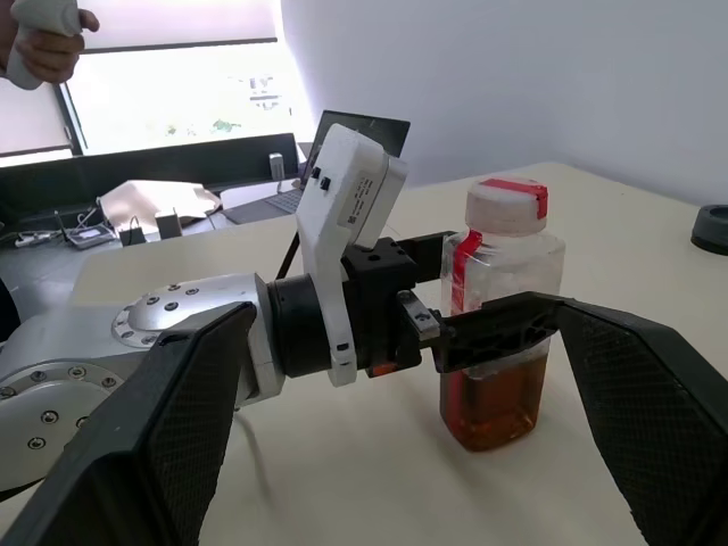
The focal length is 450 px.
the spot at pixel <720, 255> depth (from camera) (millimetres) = 471
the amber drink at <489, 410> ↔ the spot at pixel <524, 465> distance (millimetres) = 38
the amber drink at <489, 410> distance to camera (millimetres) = 261
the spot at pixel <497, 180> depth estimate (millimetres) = 241
